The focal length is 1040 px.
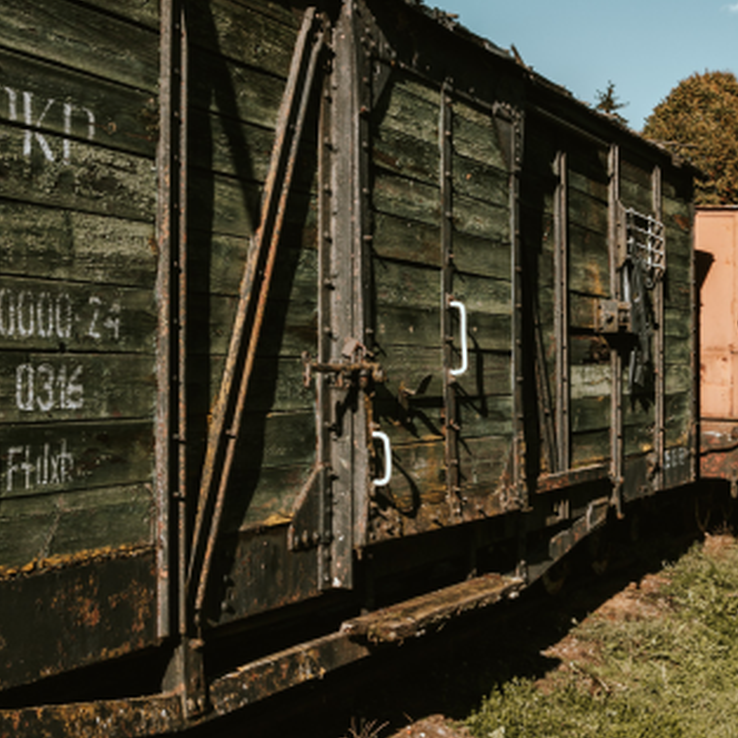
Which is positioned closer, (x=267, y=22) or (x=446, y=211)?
(x=267, y=22)

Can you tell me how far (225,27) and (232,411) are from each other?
147 cm

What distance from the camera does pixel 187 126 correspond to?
3771 mm

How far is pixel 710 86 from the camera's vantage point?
31.3 m

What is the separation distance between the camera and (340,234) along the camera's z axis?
4.55 metres

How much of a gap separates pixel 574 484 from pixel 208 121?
399 centimetres

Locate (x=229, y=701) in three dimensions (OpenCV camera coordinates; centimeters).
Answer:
(-51, 123, 402)

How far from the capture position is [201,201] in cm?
385

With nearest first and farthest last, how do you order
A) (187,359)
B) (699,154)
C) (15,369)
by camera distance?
(15,369), (187,359), (699,154)

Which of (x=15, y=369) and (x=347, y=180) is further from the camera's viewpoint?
(x=347, y=180)

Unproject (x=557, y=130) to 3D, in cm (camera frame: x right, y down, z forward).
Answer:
(125, -158, 669)

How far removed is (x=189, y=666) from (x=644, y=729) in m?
3.32

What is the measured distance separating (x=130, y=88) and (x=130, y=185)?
13.2 inches

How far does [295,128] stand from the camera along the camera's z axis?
426 cm

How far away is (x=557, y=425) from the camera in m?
6.69

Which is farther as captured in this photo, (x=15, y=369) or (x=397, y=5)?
(x=397, y=5)

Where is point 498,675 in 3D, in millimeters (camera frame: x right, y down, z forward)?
(827, 1913, 6617)

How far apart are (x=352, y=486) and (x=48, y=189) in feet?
6.38

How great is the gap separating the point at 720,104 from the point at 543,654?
91.0 ft

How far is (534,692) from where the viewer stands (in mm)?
6452

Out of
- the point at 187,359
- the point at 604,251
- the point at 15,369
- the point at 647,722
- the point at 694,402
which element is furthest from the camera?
the point at 694,402

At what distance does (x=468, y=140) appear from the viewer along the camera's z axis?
5558 millimetres

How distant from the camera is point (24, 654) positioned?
129 inches
